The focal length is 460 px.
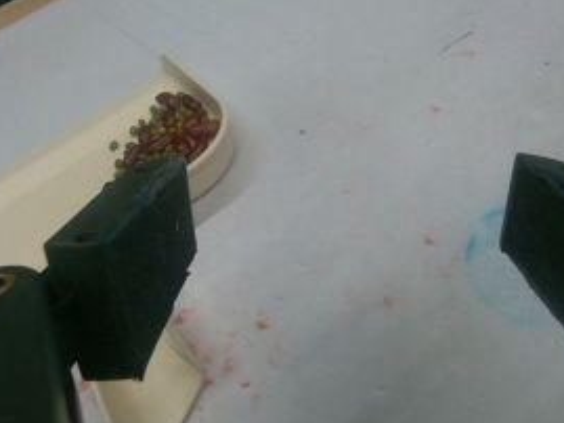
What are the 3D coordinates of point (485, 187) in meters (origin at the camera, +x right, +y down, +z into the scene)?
(0.082, -0.010, 0.176)

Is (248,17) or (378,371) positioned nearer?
(378,371)

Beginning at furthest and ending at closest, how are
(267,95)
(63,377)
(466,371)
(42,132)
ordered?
(42,132) > (267,95) > (466,371) > (63,377)

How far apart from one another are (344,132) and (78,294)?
0.157 m

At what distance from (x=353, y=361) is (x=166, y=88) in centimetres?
18.8

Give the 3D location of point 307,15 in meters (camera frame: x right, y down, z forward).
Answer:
(0.016, -0.120, 0.279)

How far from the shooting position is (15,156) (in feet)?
0.863

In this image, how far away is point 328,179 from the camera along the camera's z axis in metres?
0.199

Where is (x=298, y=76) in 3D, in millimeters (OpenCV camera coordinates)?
(10, -73, 246)

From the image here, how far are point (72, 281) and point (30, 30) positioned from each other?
34.4 cm

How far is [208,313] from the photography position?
0.573 feet

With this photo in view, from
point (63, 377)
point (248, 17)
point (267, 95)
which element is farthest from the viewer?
point (248, 17)

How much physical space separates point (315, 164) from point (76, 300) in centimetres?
14.2

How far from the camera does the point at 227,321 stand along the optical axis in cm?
17.1

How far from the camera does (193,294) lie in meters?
0.181

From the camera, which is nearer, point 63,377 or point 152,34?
point 63,377

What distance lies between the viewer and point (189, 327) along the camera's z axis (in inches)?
6.82

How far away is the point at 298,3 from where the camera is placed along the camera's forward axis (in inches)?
11.42

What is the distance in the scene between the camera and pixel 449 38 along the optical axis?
0.235 m

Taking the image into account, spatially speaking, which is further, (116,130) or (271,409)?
(116,130)

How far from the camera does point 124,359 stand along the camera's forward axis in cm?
8.1

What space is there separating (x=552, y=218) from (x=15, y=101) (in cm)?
31.0

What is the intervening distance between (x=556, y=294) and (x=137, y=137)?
21.2 cm
